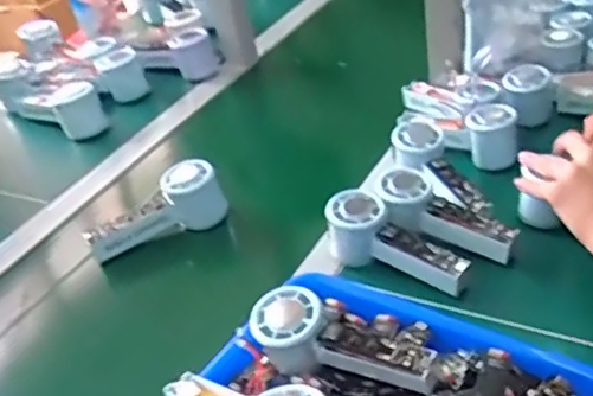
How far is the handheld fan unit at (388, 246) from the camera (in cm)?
72.0
